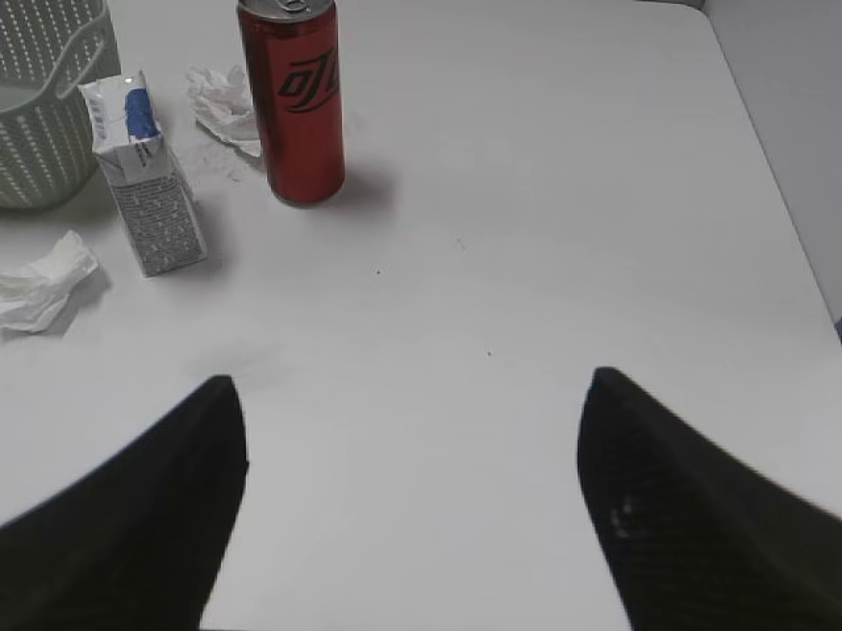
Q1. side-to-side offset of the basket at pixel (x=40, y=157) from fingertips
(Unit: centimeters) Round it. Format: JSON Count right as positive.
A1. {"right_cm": -23}

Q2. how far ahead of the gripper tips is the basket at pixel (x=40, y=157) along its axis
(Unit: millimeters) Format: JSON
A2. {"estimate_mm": 319}

